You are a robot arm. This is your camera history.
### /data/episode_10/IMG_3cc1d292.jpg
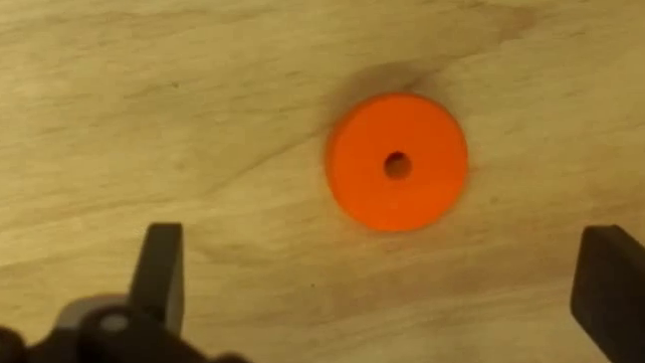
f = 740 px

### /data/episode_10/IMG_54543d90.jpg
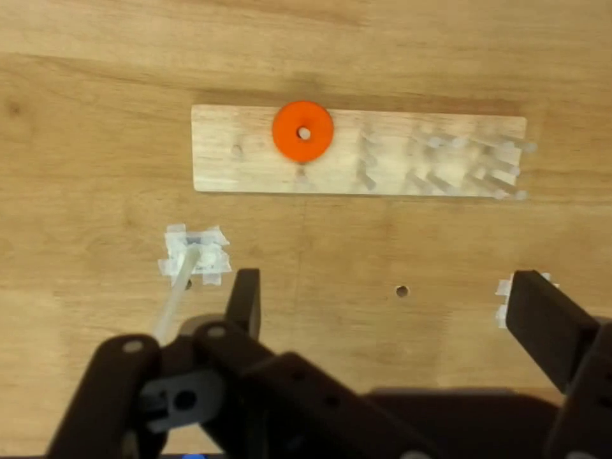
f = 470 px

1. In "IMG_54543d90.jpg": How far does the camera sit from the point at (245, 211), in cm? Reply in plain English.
The depth is 31.7 centimetres.
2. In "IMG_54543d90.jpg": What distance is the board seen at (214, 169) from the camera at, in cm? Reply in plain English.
The depth is 29.5 centimetres.
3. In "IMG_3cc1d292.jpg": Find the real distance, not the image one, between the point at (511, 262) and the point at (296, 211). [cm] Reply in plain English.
It's about 6.3 centimetres.
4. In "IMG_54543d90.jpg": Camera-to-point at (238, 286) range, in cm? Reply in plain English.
14.0 centimetres, roughly.
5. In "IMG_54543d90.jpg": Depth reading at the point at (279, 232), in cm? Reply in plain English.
32.6 centimetres, roughly.
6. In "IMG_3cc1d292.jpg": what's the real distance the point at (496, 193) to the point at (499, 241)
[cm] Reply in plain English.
approx 1.4 centimetres
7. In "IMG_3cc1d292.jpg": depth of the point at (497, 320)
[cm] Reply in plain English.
The depth is 21.9 centimetres.
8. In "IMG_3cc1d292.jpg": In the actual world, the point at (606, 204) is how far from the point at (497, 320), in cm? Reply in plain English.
roughly 4.4 centimetres
